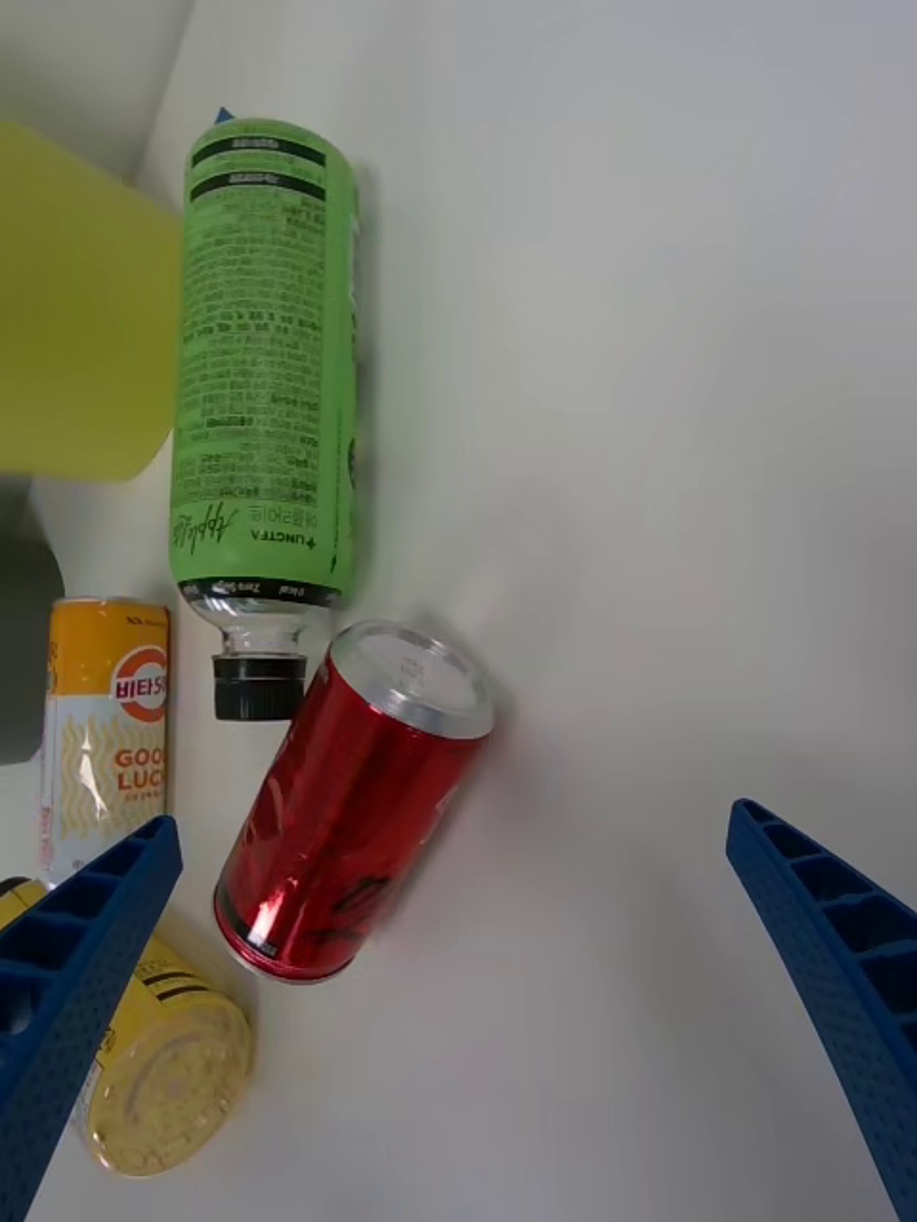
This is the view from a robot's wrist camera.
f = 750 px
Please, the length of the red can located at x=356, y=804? approximately 109 millimetres
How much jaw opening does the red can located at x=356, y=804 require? approximately 50 millimetres
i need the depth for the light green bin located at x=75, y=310 approximately 340 millimetres
